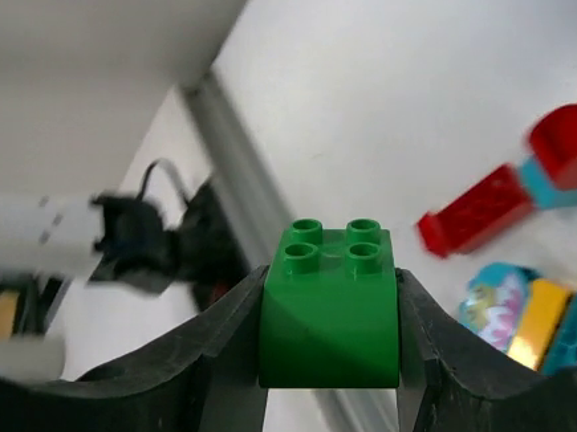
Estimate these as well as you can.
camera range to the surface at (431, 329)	95 mm
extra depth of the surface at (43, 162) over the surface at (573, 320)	501 mm
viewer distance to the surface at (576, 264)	298 mm
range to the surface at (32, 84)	691 mm
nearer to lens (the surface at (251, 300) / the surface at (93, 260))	the surface at (251, 300)
